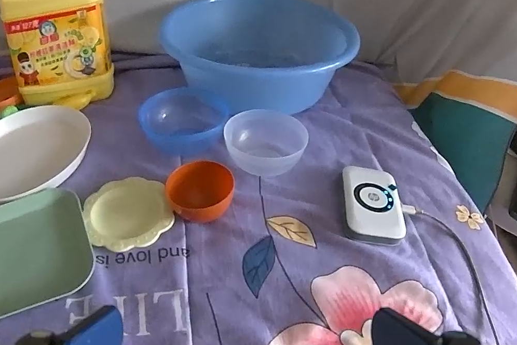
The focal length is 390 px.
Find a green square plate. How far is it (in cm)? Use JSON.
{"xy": [25, 252], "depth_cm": 33.5}
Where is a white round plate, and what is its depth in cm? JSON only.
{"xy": [30, 151], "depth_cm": 44.1}
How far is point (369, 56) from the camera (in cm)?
63.2
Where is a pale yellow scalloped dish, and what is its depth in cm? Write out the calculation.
Pixel: (128, 212)
Edges: (84, 224), (168, 205)
Apparent size = √((168 - 84)² + (224 - 205)²) = 86 px
Actual size ≈ 8.7 cm
Depth = focal length · actual size / apparent size = 390 · 8.7 / 86 = 39.5 cm
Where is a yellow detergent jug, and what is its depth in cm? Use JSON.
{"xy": [54, 20], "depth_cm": 41.5}
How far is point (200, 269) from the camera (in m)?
0.34
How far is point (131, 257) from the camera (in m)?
0.34
